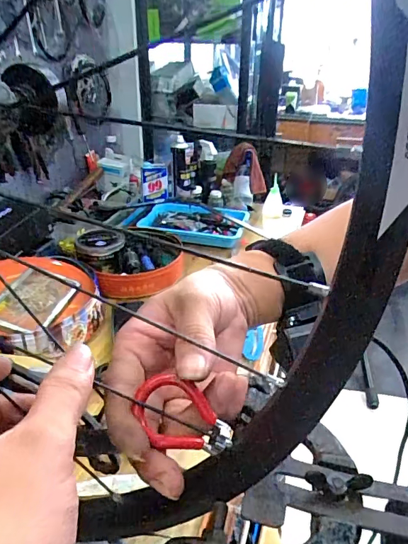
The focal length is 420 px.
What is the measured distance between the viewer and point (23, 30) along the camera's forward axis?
1.046 m

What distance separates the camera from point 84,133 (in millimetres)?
1456

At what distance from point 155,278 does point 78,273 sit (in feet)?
0.591

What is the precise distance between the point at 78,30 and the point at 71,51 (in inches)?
3.38

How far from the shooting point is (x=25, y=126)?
115.6 centimetres

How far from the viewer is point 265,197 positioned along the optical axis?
1.543 meters

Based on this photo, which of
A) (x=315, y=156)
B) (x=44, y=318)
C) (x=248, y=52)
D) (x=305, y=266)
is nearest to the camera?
(x=305, y=266)

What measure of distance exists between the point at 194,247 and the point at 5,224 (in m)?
0.513

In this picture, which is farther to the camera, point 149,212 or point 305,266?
point 149,212

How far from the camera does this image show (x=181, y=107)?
1.565 metres

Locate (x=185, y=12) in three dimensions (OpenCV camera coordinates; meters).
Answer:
(-0.060, -0.832, 1.342)

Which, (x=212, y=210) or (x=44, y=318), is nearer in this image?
(x=44, y=318)

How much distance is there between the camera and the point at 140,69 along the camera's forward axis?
1.336 metres

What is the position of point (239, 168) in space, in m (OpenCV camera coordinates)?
(0.129, -0.381, 1.540)

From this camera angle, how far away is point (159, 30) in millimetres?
1440

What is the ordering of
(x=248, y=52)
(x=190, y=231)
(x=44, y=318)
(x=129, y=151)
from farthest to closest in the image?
(x=248, y=52)
(x=129, y=151)
(x=190, y=231)
(x=44, y=318)

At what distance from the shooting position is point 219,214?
4.457 ft

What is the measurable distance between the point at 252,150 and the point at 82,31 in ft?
2.264

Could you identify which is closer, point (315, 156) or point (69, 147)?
point (69, 147)

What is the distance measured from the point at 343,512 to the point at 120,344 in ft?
0.475

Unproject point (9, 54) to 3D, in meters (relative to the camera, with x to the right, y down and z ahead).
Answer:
(-0.481, -0.537, 1.036)

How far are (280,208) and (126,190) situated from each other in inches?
21.46

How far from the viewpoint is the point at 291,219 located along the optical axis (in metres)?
1.553
